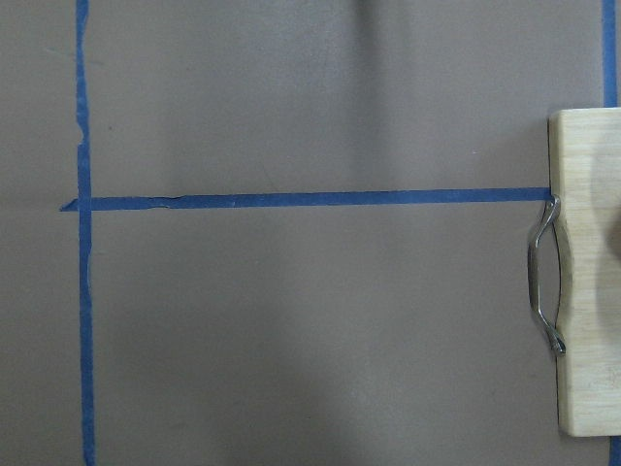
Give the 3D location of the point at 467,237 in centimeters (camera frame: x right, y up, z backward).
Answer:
(11.8, -0.4, -34.1)

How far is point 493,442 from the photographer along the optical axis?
341mm

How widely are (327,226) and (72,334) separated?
0.697 feet

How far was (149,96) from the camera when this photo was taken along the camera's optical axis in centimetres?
34.2

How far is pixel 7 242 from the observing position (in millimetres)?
344

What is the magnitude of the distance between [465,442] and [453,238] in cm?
15.6

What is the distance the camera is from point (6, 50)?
13.49 inches

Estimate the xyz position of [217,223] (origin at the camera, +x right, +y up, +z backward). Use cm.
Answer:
(-7.2, 0.6, -34.3)

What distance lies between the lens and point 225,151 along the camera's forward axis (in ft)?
1.12

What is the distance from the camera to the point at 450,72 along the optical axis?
341 mm

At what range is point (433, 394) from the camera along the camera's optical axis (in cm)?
34.2

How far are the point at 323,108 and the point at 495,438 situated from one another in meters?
0.28

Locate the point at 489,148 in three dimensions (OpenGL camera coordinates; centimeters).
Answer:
(13.5, 6.3, -34.1)

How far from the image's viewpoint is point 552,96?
1.116 feet

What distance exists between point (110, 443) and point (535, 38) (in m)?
0.45

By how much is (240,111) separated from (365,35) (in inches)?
4.38

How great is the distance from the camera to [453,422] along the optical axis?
342 mm

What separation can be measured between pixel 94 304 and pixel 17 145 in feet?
0.45
